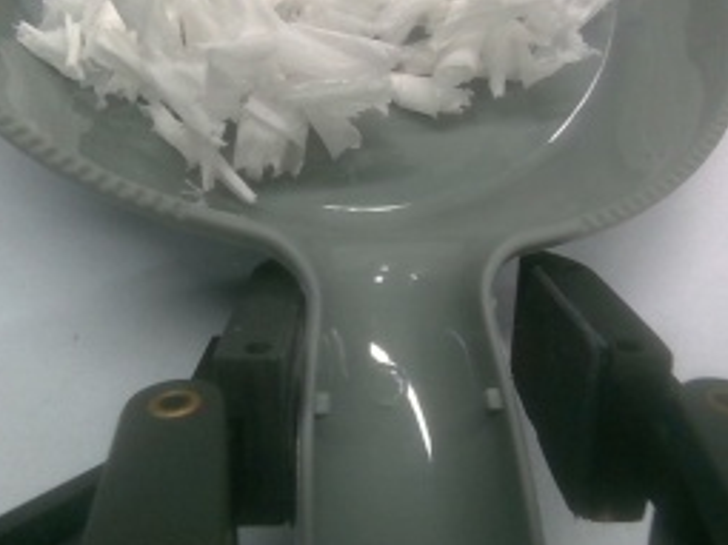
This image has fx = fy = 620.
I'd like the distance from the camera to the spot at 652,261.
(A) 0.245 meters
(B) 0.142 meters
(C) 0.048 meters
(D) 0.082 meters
(B) 0.142 meters
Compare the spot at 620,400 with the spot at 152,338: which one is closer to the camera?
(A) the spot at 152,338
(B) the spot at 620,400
(B) the spot at 620,400
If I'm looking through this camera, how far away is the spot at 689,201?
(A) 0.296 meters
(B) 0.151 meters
(B) 0.151 meters
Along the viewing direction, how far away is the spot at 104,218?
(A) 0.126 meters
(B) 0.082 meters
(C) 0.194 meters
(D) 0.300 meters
(A) 0.126 meters
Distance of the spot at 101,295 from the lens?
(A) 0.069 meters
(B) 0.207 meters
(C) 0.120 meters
(C) 0.120 meters
